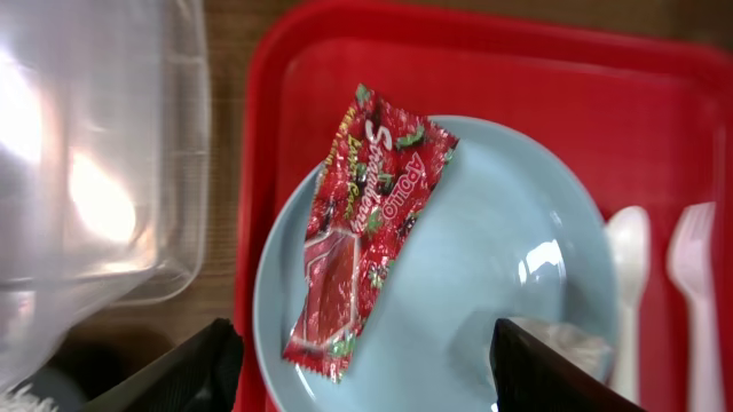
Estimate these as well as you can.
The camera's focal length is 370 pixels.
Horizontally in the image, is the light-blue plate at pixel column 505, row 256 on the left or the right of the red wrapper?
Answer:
right
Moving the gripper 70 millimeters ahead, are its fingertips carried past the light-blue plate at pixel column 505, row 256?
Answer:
no
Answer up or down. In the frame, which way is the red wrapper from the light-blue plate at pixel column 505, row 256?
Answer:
up
